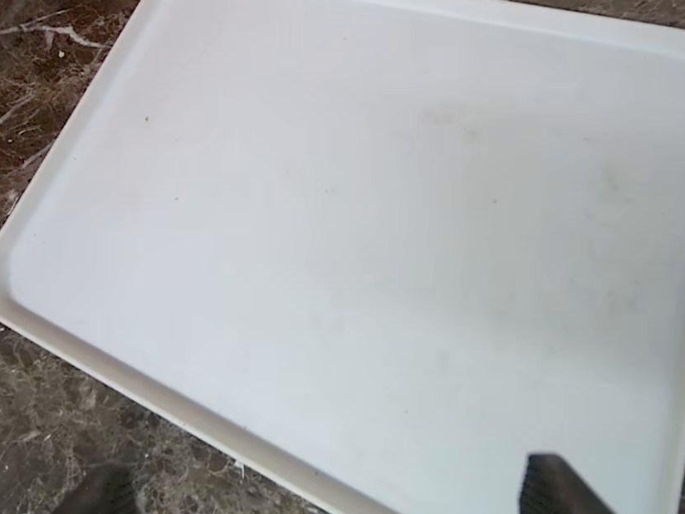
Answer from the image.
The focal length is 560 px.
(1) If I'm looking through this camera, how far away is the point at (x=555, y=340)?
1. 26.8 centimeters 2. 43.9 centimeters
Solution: 1
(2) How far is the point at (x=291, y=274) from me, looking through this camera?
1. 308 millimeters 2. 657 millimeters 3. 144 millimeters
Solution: 1
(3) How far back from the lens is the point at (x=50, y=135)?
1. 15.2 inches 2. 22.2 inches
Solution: 1
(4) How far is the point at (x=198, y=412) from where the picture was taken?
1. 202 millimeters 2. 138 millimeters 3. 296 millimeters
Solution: 3
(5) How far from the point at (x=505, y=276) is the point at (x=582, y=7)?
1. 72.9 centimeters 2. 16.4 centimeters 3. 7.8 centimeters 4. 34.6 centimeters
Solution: 2
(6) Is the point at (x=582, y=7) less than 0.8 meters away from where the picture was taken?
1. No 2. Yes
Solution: 2
